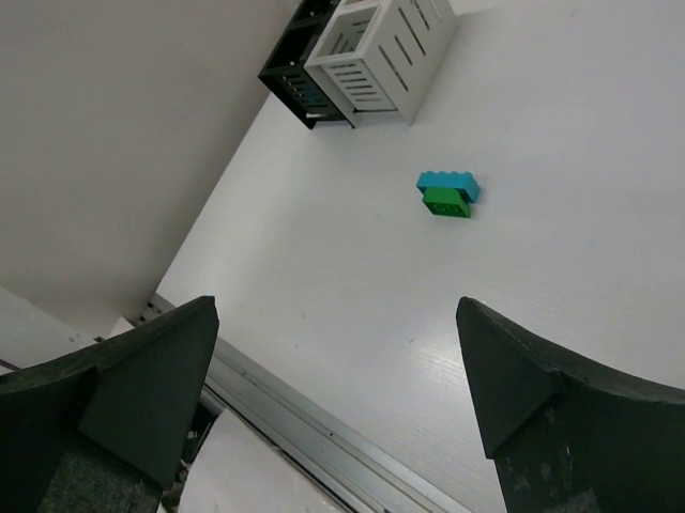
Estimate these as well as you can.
point column 161, row 193 distance to camera - 0.81 m
point column 317, row 351 distance to camera - 0.51 m
point column 134, row 32 distance to camera - 0.73 m
point column 323, row 260 distance to camera - 0.57 m
